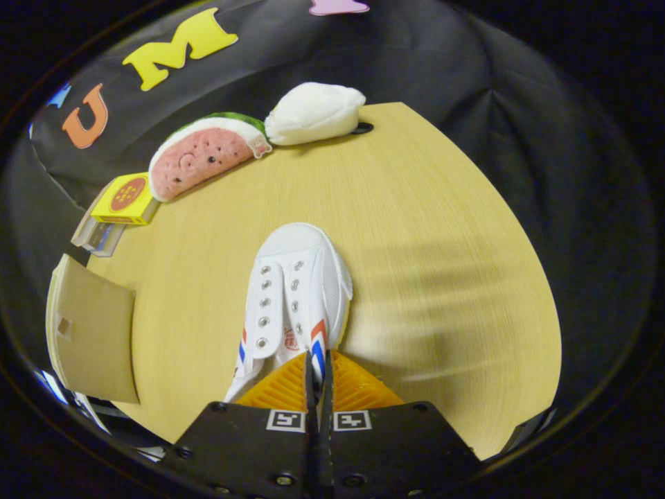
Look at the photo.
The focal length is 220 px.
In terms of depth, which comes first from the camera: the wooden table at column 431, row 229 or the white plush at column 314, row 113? The wooden table.
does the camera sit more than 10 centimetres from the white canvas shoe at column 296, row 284 Yes.
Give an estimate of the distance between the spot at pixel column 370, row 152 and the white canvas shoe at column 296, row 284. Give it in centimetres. Approx. 28.0 centimetres.
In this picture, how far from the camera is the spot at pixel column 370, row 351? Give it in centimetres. Approx. 17.0 centimetres.
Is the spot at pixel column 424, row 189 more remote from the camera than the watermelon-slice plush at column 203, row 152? No.
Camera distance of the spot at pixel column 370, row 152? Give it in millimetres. Approx. 327 millimetres.
